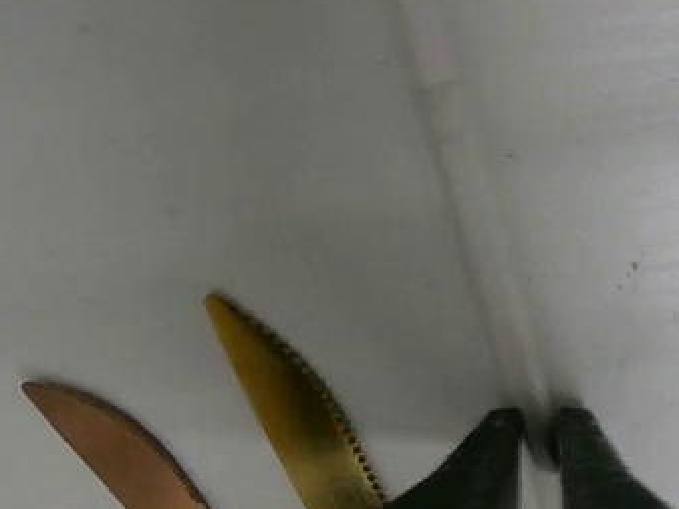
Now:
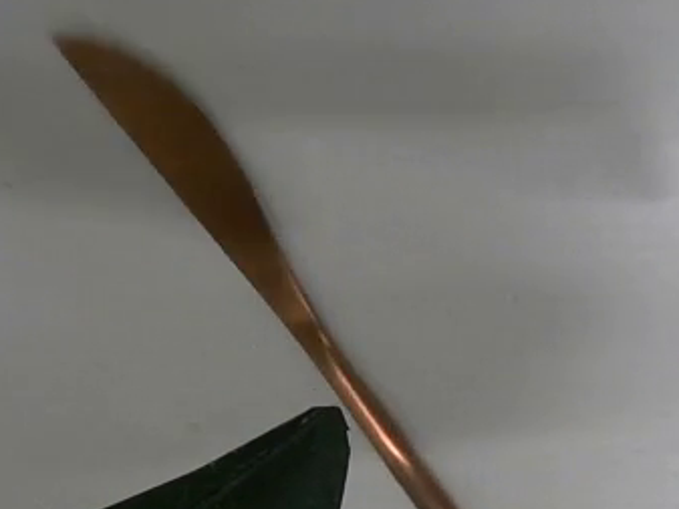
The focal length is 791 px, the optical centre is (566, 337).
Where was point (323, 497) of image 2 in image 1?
on the gripper
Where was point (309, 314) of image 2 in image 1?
out of view
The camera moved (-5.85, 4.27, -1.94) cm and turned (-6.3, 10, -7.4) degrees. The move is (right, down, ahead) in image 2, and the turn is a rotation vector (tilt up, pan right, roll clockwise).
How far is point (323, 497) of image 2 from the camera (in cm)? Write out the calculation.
In image 1: it moves with the camera, so can't triangulate
Estimated depth ~ 13.7 cm
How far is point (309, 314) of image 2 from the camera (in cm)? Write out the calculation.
In image 1: out of view, so can't triangulate
Estimated depth ~ 18.7 cm
